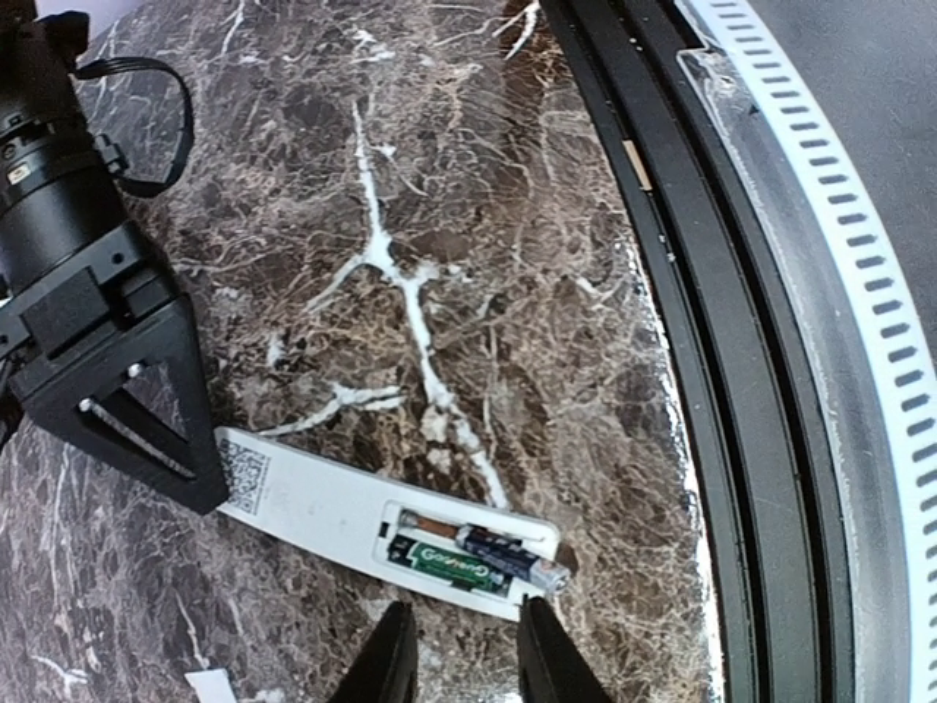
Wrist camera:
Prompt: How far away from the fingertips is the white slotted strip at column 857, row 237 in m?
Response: 0.22 metres

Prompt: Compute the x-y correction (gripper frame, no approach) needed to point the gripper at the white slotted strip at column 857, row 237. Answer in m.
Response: 0.18 metres to the right and 0.06 metres up

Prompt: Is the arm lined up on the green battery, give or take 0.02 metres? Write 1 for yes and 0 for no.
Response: 0

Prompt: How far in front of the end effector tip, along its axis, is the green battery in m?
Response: 0.05 metres

